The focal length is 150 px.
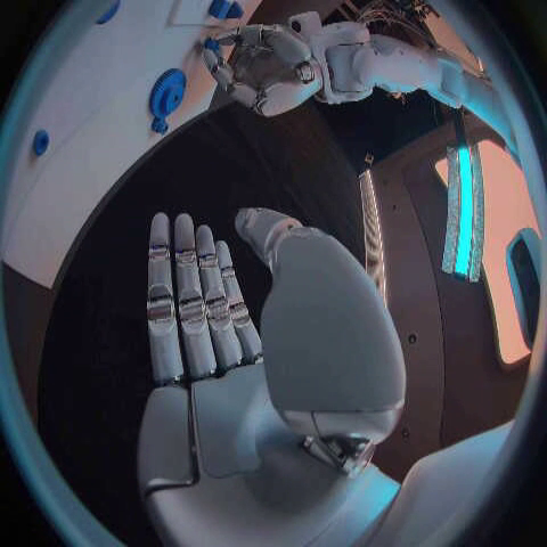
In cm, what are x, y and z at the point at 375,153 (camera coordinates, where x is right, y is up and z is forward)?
(178.1, 161.4, 192.7)

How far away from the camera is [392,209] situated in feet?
5.542

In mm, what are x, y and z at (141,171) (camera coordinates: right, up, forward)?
(-207, 131, 176)

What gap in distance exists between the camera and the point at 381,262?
170.2 centimetres

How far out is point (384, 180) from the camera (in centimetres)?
186.7

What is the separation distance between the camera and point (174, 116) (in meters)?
0.178

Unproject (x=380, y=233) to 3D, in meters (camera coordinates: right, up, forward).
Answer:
(1.551, 0.447, 1.808)

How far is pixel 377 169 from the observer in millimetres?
2008

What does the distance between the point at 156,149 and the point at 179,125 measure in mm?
60

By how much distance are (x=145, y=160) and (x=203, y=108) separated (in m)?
0.158

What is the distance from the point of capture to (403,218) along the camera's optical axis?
59.79 inches

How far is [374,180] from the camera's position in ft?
6.725

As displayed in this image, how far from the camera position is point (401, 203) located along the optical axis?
1.572 m

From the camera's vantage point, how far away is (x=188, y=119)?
21.8 centimetres
